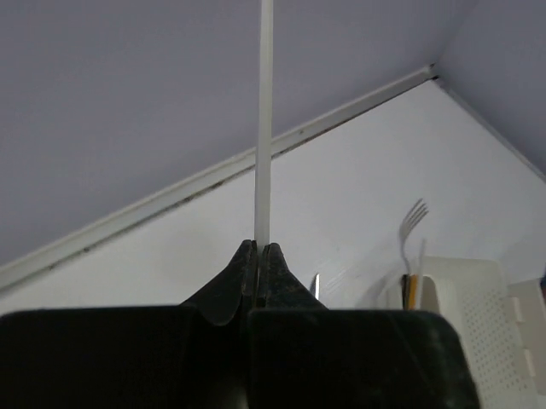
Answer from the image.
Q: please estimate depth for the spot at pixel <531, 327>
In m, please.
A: Looks like 0.386 m.
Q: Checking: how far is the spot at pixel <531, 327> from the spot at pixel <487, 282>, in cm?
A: They're about 8.0 cm apart.
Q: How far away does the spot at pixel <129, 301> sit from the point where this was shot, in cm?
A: 44.9 cm from the camera.
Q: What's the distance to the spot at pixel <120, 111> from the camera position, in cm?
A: Maybe 36.8 cm.
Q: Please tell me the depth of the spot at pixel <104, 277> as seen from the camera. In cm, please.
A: Its depth is about 45.8 cm.
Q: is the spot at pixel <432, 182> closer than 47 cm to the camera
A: no
